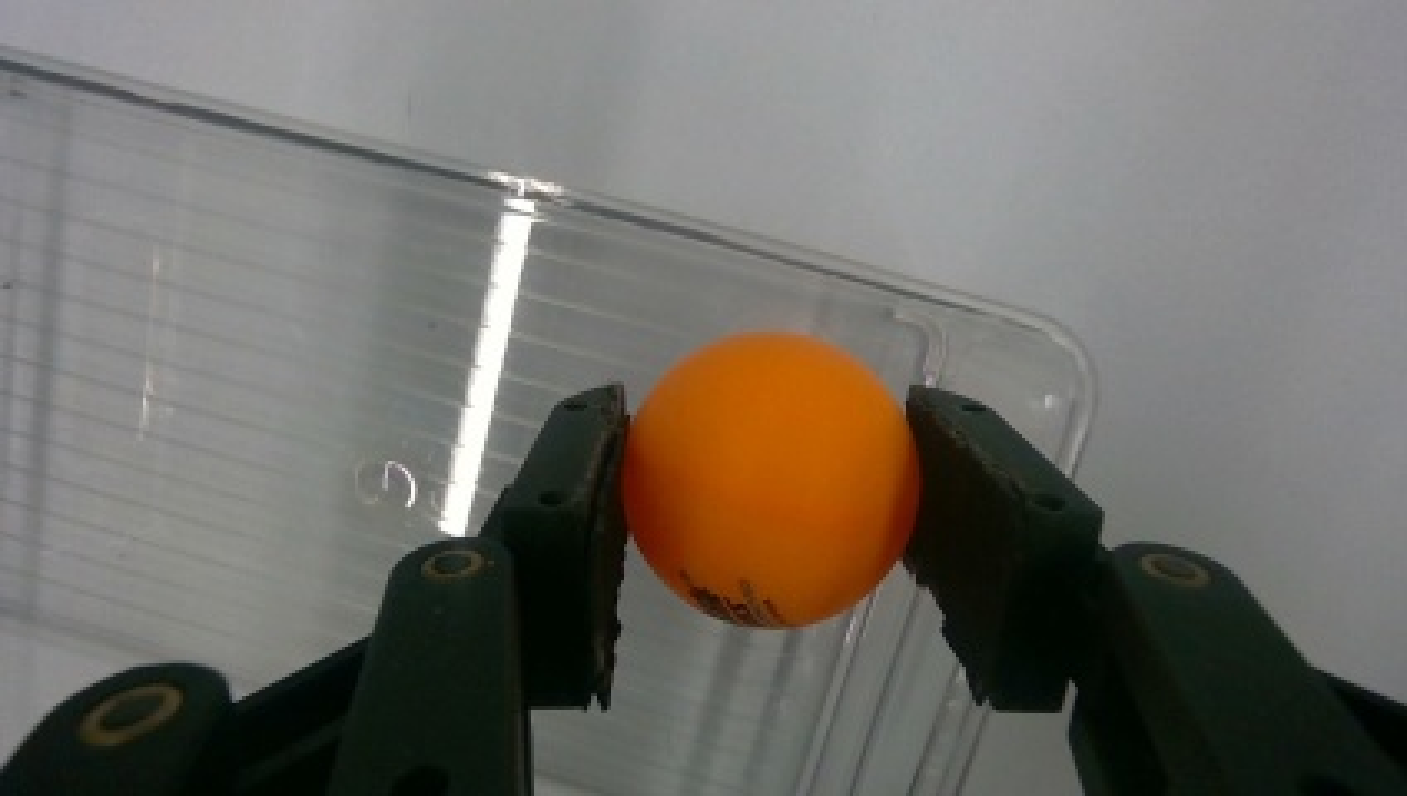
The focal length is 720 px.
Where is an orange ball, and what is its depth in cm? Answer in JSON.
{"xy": [768, 475], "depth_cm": 7.6}
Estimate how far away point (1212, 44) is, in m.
0.154
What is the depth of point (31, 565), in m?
0.215
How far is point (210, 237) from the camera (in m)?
0.188
